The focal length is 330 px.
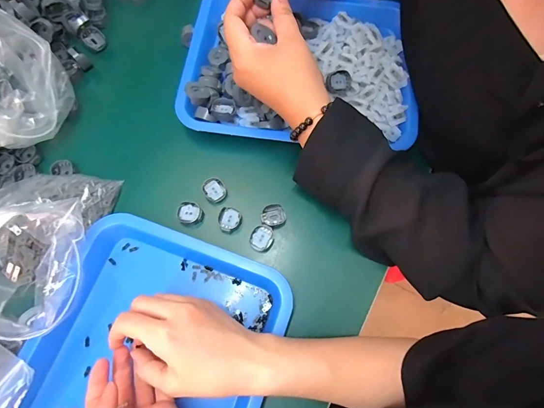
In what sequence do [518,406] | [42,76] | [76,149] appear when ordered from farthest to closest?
[76,149] → [42,76] → [518,406]

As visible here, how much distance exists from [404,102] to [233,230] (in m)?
0.251

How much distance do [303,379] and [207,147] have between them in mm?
296

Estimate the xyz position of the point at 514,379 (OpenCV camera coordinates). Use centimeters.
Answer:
(16.8, 12.2, 22.2)

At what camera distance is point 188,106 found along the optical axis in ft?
1.286

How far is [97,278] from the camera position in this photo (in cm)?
34.8

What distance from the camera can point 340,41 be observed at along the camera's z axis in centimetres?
42.9

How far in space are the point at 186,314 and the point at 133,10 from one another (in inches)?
17.60

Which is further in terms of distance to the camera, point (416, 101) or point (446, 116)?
point (416, 101)

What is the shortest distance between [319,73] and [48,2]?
1.300 feet

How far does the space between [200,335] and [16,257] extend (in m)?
0.235

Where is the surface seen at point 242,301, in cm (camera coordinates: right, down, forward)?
(-3.2, 10.3, 34.3)

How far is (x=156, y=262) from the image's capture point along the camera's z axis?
1.169 ft

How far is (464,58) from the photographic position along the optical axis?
0.298 m

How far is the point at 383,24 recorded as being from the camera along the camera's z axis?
1.461 feet

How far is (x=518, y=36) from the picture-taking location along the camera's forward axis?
0.260 metres

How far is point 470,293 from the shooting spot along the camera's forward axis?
29.8cm

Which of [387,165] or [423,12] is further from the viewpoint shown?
[423,12]

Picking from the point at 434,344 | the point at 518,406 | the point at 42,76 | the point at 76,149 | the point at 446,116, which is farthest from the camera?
the point at 76,149

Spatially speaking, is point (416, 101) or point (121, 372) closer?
point (121, 372)

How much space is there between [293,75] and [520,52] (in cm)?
17.9

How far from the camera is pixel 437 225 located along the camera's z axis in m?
0.296

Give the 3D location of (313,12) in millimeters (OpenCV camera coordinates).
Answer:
(55, -257, 450)
